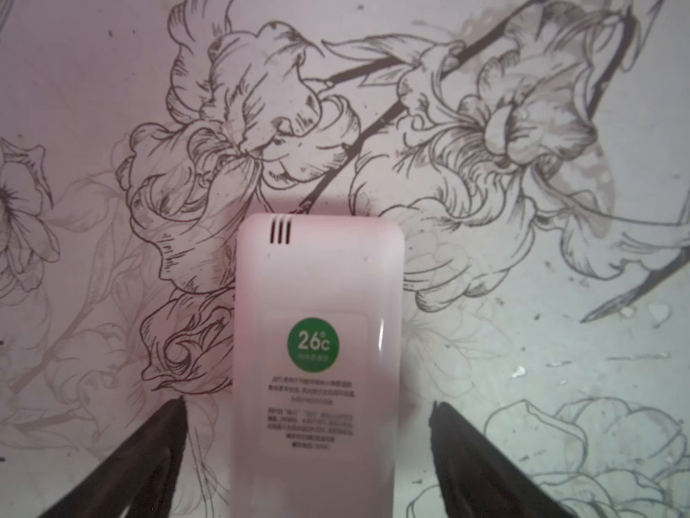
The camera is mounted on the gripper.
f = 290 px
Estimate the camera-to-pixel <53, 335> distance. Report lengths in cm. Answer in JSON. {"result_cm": 10.1}
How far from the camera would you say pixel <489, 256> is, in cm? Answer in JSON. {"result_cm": 10.8}
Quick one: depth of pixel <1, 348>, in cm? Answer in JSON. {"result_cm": 10.0}
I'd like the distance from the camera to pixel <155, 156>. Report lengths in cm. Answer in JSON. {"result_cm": 10.0}
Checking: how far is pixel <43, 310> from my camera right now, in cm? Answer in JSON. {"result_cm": 10.0}
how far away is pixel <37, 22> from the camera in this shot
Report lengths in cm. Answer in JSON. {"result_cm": 9.4}
